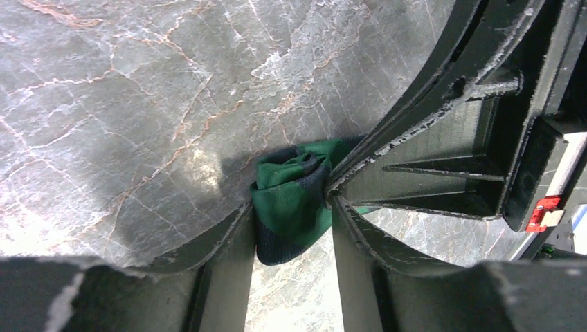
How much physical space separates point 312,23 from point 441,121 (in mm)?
92

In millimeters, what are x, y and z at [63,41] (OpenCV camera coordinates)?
(-87, -46, 110)

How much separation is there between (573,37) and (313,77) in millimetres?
110

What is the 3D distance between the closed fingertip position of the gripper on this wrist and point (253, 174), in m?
0.026

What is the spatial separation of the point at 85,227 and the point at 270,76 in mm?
106

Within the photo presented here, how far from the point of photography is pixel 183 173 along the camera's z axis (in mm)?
135

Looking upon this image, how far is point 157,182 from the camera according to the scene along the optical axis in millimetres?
129

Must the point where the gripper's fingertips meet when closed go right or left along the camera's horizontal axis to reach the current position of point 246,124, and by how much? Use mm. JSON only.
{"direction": "left", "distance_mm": 24}

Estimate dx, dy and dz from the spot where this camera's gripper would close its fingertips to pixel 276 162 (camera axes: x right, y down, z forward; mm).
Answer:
(-9, -21, 7)

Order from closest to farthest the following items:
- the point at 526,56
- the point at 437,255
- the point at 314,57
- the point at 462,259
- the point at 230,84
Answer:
the point at 526,56
the point at 230,84
the point at 314,57
the point at 437,255
the point at 462,259

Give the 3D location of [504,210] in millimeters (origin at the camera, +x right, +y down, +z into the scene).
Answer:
(92, 19, 131)

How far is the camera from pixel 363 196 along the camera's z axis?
0.492 feet

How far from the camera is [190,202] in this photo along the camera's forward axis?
0.137m

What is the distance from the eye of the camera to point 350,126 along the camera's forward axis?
7.35 inches

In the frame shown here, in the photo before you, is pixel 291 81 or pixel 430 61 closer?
pixel 430 61

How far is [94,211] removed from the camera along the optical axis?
0.117m

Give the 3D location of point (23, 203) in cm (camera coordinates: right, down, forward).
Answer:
(-9.8, 1.3, 10.5)

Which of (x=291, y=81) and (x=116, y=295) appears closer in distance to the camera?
(x=116, y=295)

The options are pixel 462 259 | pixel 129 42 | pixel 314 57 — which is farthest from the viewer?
pixel 462 259

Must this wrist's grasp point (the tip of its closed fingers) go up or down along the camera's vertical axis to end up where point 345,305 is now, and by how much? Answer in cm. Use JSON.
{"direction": "down", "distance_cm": 2.7}

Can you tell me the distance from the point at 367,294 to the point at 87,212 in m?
0.109

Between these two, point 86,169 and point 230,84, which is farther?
point 230,84

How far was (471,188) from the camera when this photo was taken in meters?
0.143

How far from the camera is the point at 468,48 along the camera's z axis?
0.356ft

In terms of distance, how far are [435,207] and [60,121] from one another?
16.2 centimetres

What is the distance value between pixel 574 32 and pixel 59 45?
17.2cm

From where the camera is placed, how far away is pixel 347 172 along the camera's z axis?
0.470 feet
